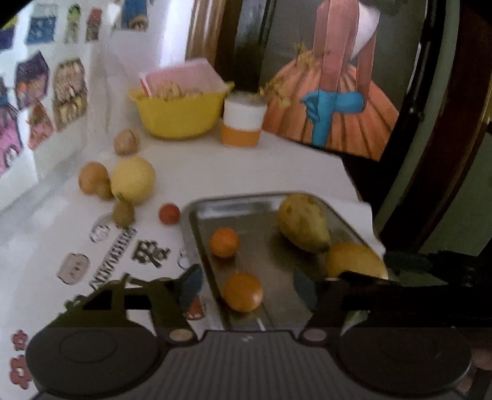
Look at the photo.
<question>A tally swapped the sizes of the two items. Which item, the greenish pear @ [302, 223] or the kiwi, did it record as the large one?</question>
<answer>The kiwi</answer>
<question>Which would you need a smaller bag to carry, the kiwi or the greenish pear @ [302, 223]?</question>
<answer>The kiwi</answer>
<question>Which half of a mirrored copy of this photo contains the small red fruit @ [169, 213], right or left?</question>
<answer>Right</answer>
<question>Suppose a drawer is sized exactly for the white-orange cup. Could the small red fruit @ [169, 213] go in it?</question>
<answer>Yes</answer>
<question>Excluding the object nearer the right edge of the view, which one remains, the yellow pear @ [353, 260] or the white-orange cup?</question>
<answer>The white-orange cup</answer>
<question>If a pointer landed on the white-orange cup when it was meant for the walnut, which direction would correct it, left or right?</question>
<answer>Left</answer>
